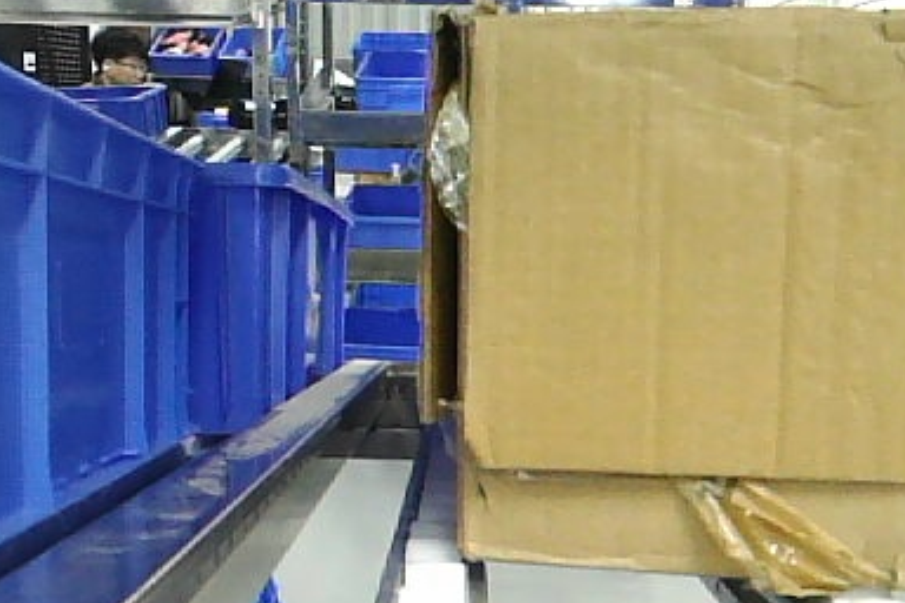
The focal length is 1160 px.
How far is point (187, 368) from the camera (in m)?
0.674
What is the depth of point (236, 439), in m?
0.663
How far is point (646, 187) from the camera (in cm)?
39.2
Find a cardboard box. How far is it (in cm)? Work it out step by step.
Location: (849, 269)
Edge pixels: (808, 10), (808, 587)
Span in pixels = 587 − 10 = 577 px
Real span ≈ 19.0 cm
Depth = focal length × real span / span in pixels = 1160 × 19.0 / 577 = 38.2 cm
